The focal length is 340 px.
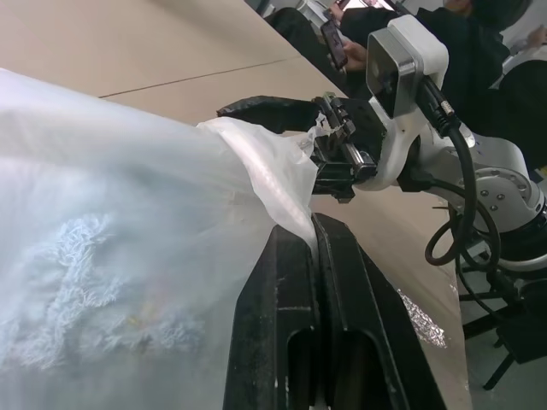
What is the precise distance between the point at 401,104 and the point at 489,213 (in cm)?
12.8

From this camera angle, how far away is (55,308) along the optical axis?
122 millimetres

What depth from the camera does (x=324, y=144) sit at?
0.22 m

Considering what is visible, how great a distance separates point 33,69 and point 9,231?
0.521 ft

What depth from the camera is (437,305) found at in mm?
354

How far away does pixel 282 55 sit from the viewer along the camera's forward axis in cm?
58.4

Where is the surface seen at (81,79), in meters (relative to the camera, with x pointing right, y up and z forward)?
(-0.147, 0.097, 0.254)

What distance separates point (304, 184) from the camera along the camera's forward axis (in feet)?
0.34

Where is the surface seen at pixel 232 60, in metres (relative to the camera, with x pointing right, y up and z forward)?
(-0.054, 0.191, 0.437)

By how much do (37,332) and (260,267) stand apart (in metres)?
0.10

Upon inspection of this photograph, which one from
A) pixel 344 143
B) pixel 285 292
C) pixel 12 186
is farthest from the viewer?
pixel 344 143

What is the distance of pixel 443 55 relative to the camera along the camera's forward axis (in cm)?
16.5

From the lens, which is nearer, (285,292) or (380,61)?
(285,292)

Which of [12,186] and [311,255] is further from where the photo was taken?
[12,186]

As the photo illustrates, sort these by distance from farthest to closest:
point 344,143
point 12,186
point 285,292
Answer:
point 344,143 > point 12,186 > point 285,292

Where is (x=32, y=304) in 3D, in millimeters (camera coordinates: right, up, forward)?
(-87, -36, 120)

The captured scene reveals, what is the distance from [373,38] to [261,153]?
0.410 ft

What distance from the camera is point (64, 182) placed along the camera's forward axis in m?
0.14

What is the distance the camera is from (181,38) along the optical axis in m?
0.39

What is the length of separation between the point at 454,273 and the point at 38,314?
42.6 centimetres

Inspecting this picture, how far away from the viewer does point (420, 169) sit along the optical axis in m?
0.23

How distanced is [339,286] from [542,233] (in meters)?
0.26

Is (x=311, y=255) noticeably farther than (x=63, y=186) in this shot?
No
